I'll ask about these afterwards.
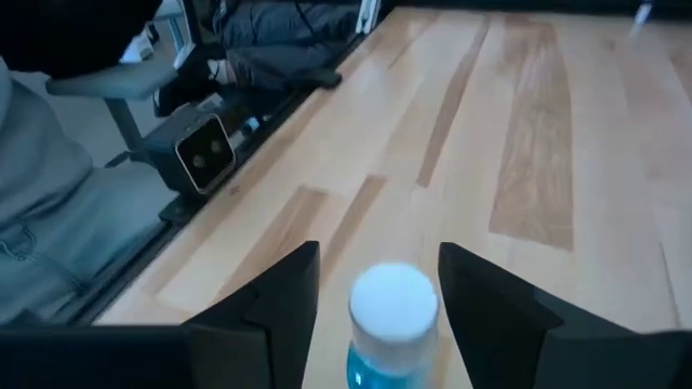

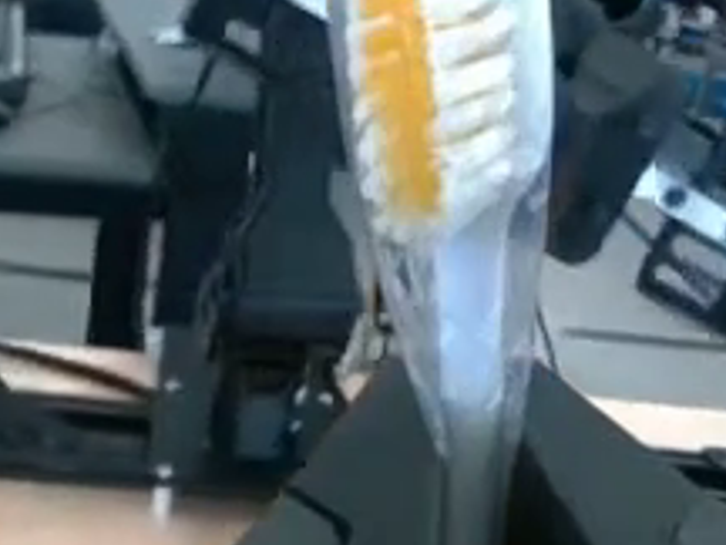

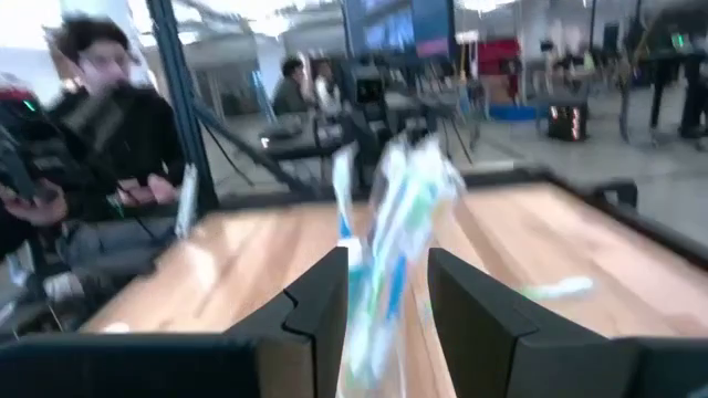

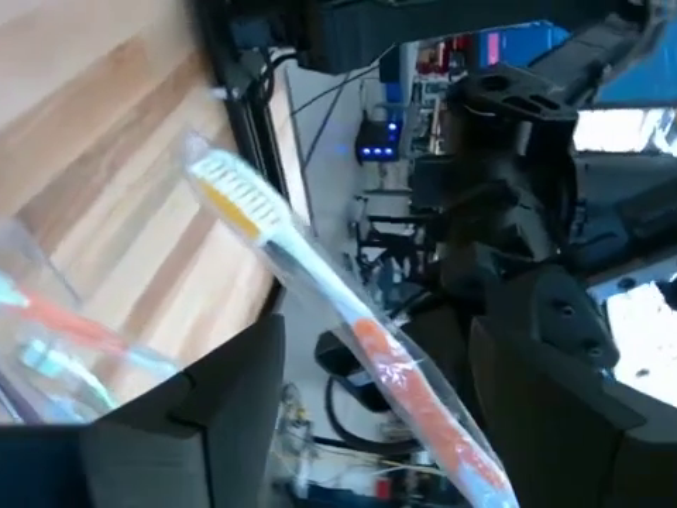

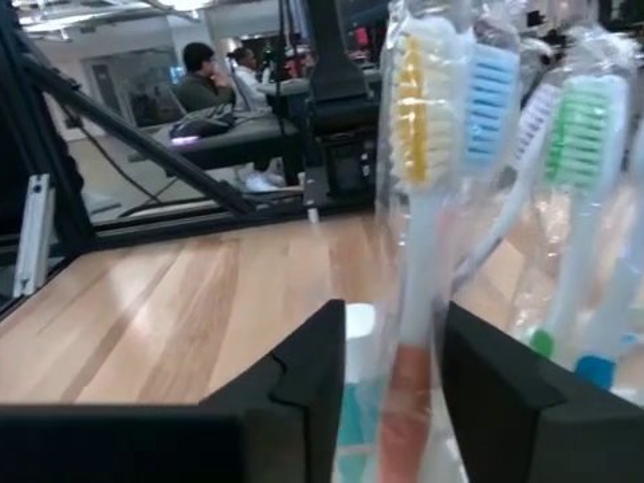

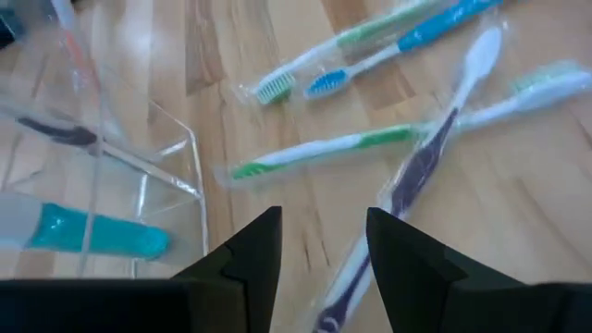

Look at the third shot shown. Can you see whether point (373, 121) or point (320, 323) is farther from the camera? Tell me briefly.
I'd go with point (373, 121).
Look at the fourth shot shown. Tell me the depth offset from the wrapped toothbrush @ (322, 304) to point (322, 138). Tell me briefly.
Estimated 369.9cm.
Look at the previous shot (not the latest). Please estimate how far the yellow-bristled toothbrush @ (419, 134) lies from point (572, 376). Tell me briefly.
Roughly 5.0cm.
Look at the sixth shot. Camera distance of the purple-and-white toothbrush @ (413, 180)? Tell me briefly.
I'd say 13.8cm.
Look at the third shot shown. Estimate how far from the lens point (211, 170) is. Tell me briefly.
Somewhere near 75.2cm.
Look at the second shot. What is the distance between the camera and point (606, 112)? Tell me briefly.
24.7cm or so.
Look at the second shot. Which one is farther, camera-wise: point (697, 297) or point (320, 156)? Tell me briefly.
I'd go with point (320, 156).
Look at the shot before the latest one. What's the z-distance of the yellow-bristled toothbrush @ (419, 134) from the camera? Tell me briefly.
Somewhere near 8.5cm.
